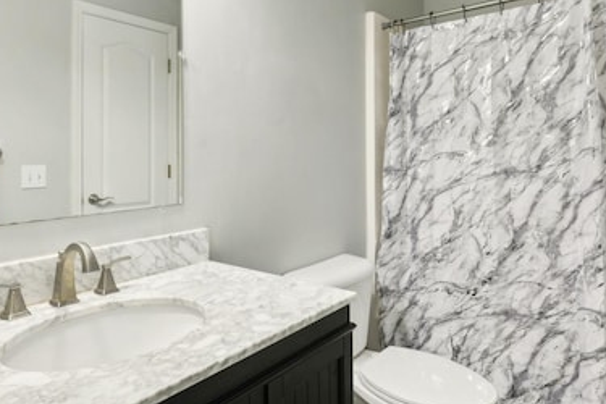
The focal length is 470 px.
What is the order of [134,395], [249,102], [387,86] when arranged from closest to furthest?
[134,395] < [249,102] < [387,86]

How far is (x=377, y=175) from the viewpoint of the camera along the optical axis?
7.57 ft

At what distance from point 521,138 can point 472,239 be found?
0.47 m

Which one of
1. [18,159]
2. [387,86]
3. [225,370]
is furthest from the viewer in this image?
[387,86]

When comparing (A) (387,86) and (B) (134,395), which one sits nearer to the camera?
(B) (134,395)

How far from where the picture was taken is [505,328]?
6.60 feet

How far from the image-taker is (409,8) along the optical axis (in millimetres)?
2568

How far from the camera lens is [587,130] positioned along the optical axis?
5.65ft

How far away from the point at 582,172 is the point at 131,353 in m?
1.64

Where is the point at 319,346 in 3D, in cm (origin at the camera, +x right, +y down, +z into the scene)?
(4, 32, 108)

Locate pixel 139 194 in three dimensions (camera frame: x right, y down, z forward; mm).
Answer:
(-465, -25, 1323)

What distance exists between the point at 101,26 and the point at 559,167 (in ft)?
5.54

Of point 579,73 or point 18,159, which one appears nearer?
point 18,159

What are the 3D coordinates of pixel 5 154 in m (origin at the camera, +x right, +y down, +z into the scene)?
(-0.68, -0.11, 1.05)

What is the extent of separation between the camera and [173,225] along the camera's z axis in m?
1.42

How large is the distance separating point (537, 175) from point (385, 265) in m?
0.79

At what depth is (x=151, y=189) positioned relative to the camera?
1348mm

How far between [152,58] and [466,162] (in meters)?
1.37

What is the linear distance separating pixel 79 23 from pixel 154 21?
22 centimetres

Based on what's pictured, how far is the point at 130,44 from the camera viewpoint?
127 centimetres

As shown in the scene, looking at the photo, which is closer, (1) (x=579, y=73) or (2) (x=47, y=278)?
(2) (x=47, y=278)

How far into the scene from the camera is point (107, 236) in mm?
1261

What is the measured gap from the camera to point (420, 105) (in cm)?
213
